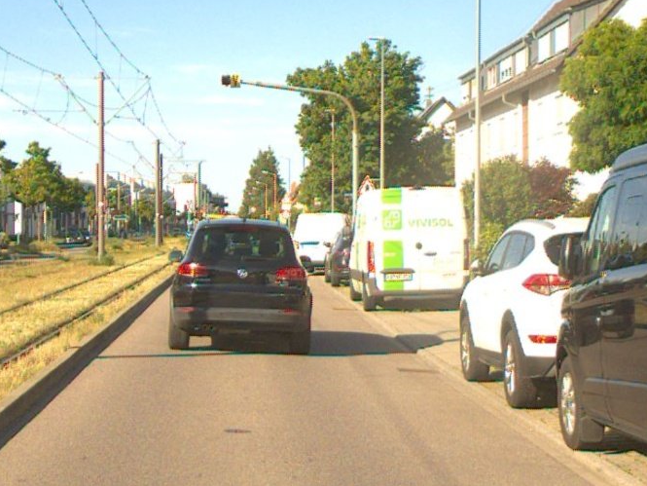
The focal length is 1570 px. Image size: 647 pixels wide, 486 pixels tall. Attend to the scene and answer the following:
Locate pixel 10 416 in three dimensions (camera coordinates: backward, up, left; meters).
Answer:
(-12.06, -1.28, 2.42)

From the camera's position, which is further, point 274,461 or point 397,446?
point 397,446

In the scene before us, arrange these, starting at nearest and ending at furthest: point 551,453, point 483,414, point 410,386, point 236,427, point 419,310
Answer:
point 551,453, point 236,427, point 483,414, point 410,386, point 419,310

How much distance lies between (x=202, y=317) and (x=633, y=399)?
9.77 metres

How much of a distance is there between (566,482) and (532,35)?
57092 mm

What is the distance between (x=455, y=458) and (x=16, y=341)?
10868mm

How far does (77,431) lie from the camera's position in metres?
11.8

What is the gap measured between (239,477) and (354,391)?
5.85 m

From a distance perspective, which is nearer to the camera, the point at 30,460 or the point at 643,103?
the point at 30,460

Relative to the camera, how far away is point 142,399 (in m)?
14.4

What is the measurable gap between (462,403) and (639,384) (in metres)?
5.15

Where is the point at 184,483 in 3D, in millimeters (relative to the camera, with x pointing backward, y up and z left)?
(-9675, -1410, 861)

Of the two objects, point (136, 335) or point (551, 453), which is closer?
point (551, 453)

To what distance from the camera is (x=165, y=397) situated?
14413 millimetres

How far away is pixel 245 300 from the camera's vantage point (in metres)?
19.3

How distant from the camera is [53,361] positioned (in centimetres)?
1762

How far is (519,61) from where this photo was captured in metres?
67.6

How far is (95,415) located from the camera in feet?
42.6

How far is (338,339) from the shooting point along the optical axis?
22.9 metres

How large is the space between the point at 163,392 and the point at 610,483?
5.82 m

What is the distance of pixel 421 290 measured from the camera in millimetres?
29657

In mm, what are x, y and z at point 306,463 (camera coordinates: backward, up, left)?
(-10603, -1411, 115)

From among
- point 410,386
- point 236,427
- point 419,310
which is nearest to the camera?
point 236,427
